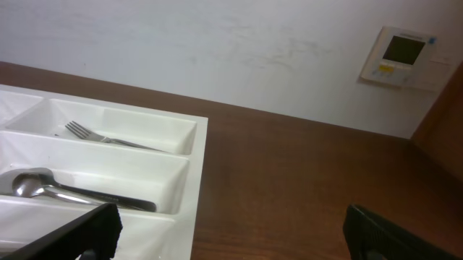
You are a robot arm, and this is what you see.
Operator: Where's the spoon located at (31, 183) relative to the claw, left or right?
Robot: left
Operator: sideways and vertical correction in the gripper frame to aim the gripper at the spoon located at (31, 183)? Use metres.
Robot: left 0.23 and down 0.10
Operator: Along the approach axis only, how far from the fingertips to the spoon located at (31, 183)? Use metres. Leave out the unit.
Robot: 0.14
